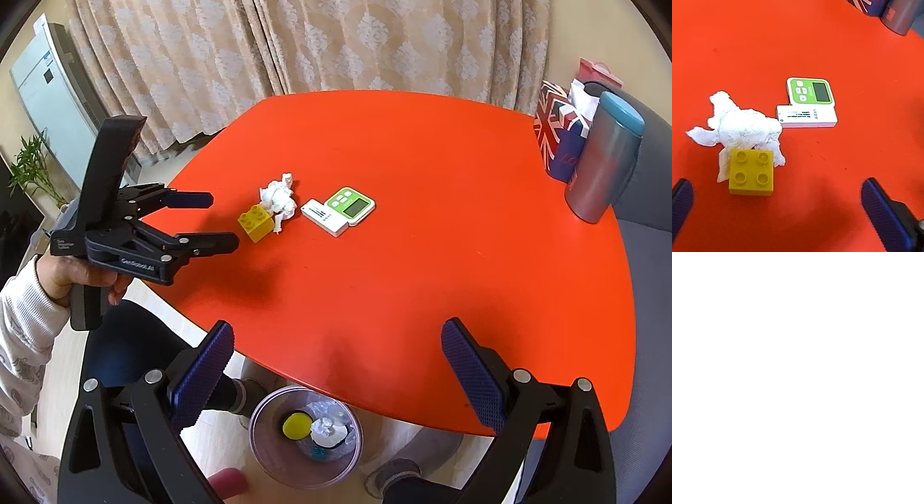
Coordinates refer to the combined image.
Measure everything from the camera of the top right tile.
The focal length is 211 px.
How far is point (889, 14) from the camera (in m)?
0.338
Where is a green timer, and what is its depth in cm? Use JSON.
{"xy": [809, 91], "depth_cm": 21.5}
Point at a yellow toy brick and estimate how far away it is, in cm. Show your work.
Pixel: (750, 176)
Endpoints: (728, 171), (773, 172)
Size in pixels = sqrt((773 - 728)^2 + (172 - 171)^2) = 45 px
Actual size ≈ 3.2 cm
Depth = focal length * actual size / size in pixels = 211 * 3.2 / 45 = 15.0 cm
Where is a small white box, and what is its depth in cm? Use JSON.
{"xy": [806, 117], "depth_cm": 19.5}
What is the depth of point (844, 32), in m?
0.309
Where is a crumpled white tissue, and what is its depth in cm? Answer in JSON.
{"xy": [741, 128], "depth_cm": 16.8}
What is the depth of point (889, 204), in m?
0.082
